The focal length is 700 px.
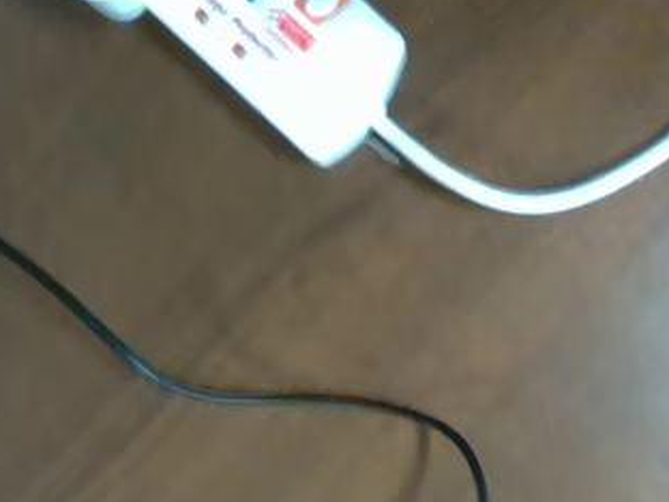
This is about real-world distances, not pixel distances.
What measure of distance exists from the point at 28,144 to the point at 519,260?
237 millimetres

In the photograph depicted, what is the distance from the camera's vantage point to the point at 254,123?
33.0 centimetres

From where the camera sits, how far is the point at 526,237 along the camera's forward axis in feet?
1.014

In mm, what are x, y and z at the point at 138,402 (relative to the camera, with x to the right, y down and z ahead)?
(-91, 71, 331)

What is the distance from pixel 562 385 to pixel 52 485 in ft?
0.799

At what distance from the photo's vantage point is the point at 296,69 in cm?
30.2

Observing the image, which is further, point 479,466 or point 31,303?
point 31,303

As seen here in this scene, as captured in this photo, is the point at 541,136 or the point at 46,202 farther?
the point at 46,202

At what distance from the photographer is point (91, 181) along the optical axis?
34.0 centimetres

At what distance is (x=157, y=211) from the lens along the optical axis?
0.334 m

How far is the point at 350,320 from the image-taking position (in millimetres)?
319

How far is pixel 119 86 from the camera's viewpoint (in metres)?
0.340

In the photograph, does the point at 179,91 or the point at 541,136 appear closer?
the point at 541,136

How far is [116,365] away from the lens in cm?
33.3

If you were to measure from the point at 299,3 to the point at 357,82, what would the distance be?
0.137 ft

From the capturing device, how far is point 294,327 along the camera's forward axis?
32.2 cm

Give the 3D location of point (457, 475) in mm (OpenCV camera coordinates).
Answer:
(56, 102, 308)

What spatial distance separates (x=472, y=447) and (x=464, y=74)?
0.556ft

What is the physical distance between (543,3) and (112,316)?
24.5 cm

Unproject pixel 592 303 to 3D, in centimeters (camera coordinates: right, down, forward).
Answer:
(11.6, 2.4, 30.3)

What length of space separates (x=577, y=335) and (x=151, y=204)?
0.206 meters
